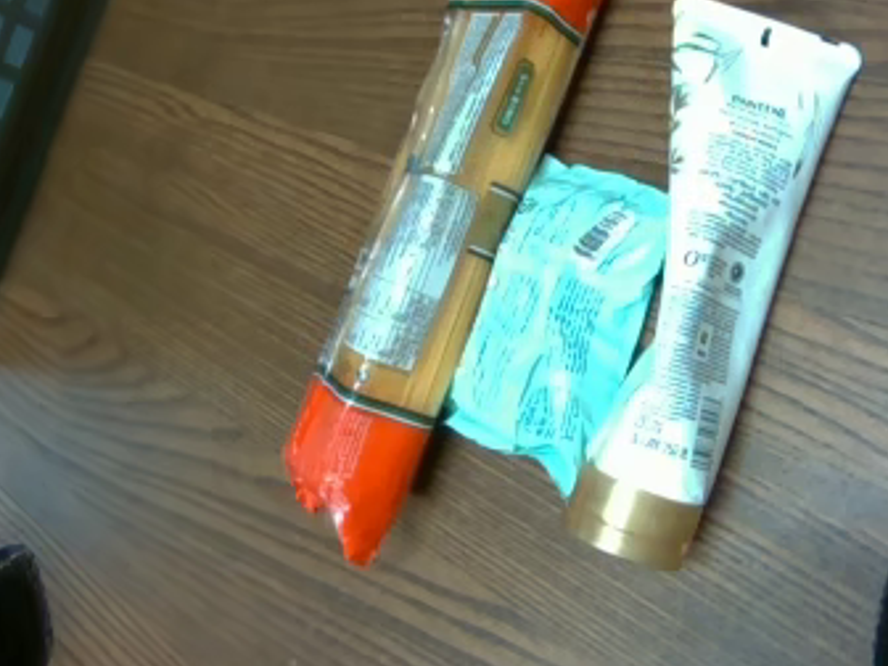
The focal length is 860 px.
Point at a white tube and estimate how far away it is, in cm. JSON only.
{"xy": [762, 77], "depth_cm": 31.4}
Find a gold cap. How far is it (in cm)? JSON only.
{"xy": [627, 521], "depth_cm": 30.2}
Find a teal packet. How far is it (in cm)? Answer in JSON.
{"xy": [580, 257], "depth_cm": 34.8}
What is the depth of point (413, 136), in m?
0.38
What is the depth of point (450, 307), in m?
0.36
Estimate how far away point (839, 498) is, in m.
0.31
